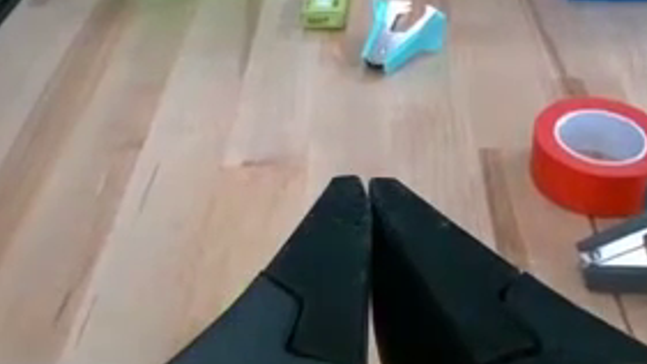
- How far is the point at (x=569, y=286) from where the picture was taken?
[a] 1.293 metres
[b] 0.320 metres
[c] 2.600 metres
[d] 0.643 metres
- b
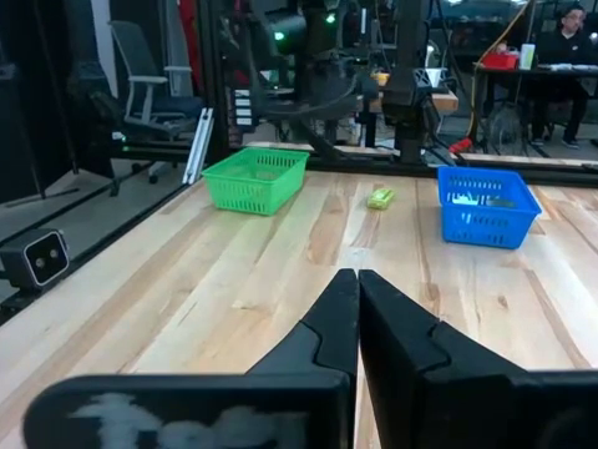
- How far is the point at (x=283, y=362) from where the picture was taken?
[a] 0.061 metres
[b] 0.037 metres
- a
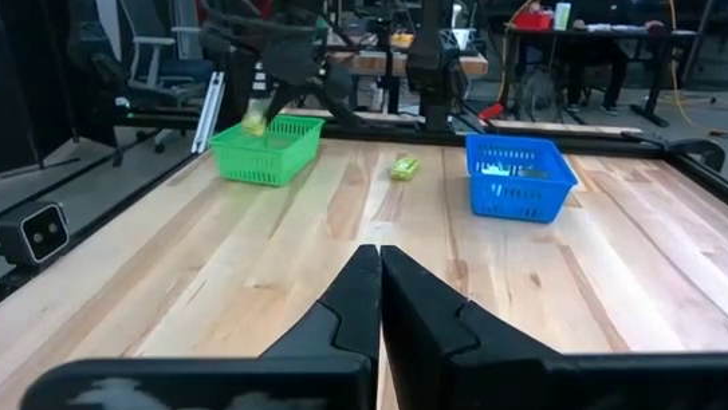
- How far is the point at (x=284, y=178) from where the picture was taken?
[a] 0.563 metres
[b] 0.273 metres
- a
